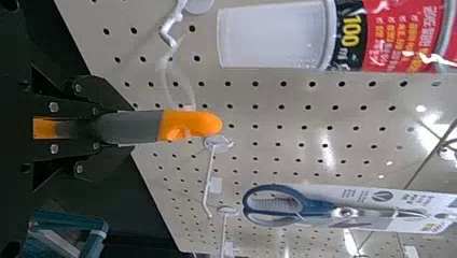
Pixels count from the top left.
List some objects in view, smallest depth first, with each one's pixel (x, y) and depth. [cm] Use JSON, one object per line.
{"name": "white metal hook", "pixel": [176, 16], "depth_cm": 14.4}
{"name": "blue handled scissors", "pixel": [295, 208], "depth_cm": 23.0}
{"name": "white metal hook", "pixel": [219, 143], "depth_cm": 30.4}
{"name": "teal plastic stool", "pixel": [41, 241], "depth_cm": 33.8}
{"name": "white metal hook", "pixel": [225, 212], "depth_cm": 41.9}

